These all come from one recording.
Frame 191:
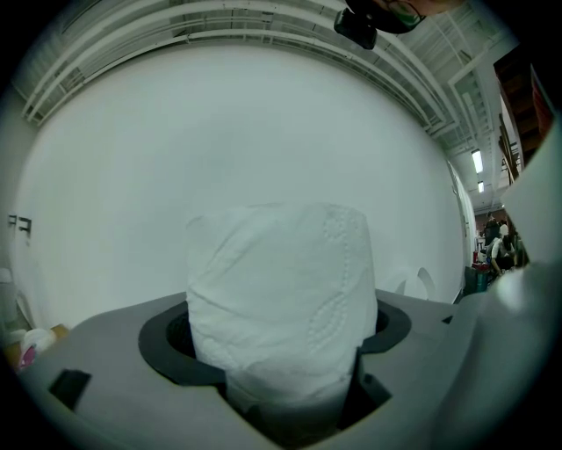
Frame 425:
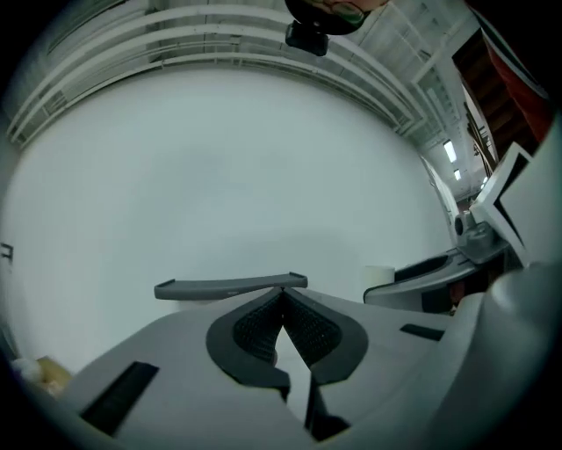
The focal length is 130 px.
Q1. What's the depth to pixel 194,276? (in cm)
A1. About 25.8 centimeters.

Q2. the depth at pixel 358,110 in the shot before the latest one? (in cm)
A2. The camera is 52.2 centimeters from pixel 358,110 in the shot before the latest one.

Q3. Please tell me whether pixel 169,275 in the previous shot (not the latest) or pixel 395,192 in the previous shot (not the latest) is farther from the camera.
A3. Pixel 395,192 in the previous shot (not the latest).

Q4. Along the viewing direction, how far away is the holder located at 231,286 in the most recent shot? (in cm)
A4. Depth: 20.8 centimeters.

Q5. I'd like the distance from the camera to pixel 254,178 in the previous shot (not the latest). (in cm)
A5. Looks like 33.8 centimeters.

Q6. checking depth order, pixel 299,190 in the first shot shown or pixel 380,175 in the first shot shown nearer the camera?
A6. Looks like pixel 299,190 in the first shot shown.

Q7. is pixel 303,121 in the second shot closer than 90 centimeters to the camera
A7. Yes.

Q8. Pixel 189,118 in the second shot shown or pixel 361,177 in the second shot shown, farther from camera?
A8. It would be pixel 361,177 in the second shot shown.

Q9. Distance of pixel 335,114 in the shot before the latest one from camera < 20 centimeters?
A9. No.

